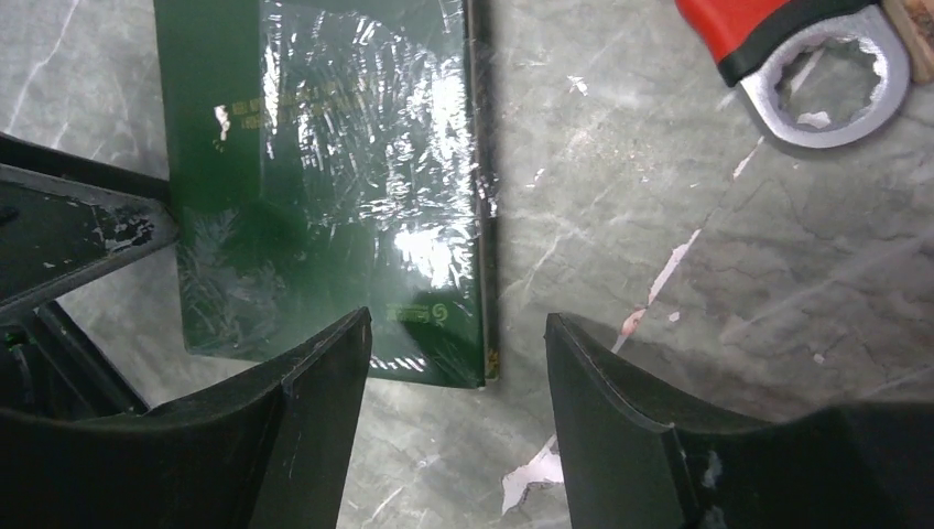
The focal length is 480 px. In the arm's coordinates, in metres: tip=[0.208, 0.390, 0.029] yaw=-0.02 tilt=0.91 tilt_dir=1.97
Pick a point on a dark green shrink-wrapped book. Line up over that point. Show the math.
Dark green shrink-wrapped book: pixel (325, 90)
Where the gripper would land: (468, 318)
Offset right in the image ~ -0.054 m
Offset up in the image ~ 0.077 m
Image right, in the arm's axes = (cos(yaw), sin(yaw)) = (cos(-0.02), sin(-0.02)) = (1.000, -0.020)
Image up, in the arm's axes = (-sin(yaw), cos(yaw)) = (0.020, 1.000)
Move = offset right * image right + offset up * image up = -0.054 * (1.000, -0.020) + 0.077 * (0.020, 1.000) = (-0.052, 0.078) m
Target = tip + move = (0.208, 0.390) + (-0.052, 0.078) = (0.156, 0.468) m
Length of the move = sqrt((-0.052)**2 + 0.078**2) = 0.094 m
Lined up before the move (within 0.02 m)? 0.094 >= 0.02, so no
